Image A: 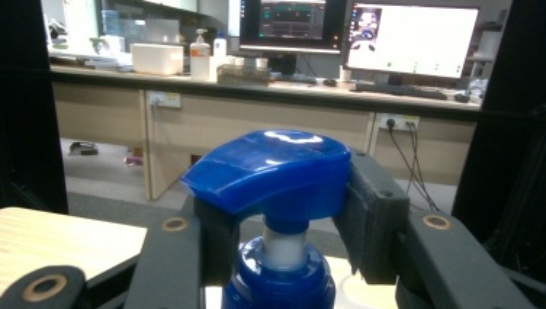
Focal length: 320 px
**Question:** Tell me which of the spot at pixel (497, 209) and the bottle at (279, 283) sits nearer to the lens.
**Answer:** The bottle at (279, 283), it seems.

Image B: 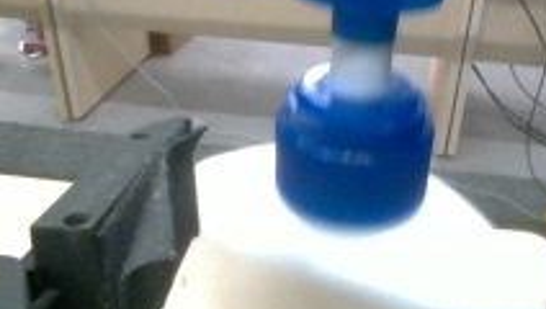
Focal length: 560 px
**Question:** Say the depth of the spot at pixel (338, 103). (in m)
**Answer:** Around 0.11 metres.

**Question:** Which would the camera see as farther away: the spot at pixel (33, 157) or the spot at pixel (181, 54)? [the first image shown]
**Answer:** Farther: the spot at pixel (181, 54)

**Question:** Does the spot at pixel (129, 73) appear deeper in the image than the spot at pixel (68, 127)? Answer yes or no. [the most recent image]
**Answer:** Yes

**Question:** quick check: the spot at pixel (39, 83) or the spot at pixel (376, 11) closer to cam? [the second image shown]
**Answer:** The spot at pixel (376, 11) is closer to the camera.

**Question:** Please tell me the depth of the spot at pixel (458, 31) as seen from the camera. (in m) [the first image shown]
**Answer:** Estimated at 1.60 metres.

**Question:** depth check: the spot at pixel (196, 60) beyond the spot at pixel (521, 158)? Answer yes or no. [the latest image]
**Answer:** Yes

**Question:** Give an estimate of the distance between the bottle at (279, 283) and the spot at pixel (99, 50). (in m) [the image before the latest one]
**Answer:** About 2.07 metres.

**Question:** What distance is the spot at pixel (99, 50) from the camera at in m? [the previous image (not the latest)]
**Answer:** It's 1.77 metres away.

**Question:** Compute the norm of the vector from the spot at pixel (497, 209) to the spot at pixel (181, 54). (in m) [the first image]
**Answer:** approx 1.60 metres

